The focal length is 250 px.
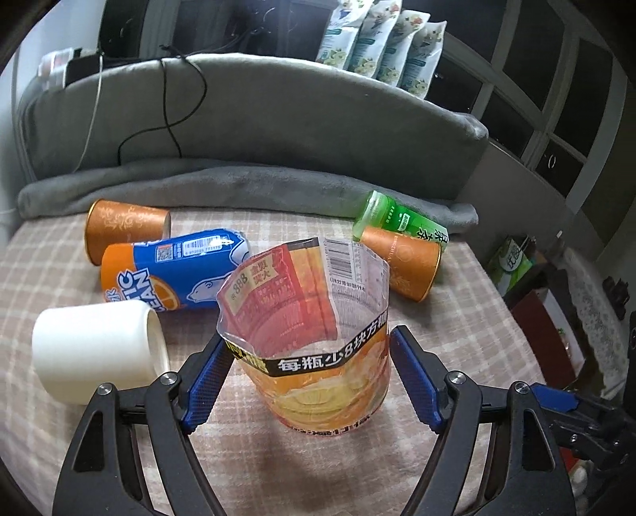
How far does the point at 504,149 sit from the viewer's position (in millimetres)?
1108

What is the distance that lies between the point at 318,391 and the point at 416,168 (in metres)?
0.372

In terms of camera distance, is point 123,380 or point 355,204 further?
point 355,204

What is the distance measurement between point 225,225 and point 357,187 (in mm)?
180

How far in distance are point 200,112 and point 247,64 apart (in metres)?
0.084

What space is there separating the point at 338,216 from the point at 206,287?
0.219 m

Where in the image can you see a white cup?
(95, 353)

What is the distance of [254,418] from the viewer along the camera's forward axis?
0.147m

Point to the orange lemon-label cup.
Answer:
[318, 348]

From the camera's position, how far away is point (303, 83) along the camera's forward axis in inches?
9.37

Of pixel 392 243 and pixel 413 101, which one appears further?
pixel 413 101

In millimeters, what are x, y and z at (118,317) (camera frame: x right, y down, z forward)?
(-116, 32, 109)

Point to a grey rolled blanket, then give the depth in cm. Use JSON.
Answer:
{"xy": [237, 179], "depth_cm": 28.1}

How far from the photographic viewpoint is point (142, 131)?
0.232 m

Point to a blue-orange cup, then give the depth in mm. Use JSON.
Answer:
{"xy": [171, 273], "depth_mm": 154}

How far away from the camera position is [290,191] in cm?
30.3

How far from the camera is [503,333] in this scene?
0.252 meters

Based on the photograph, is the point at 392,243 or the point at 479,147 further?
the point at 479,147

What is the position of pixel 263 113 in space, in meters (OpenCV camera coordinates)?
(-0.062, -0.188, 0.259)

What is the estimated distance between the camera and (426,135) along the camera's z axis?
30.5cm

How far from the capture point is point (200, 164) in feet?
0.908
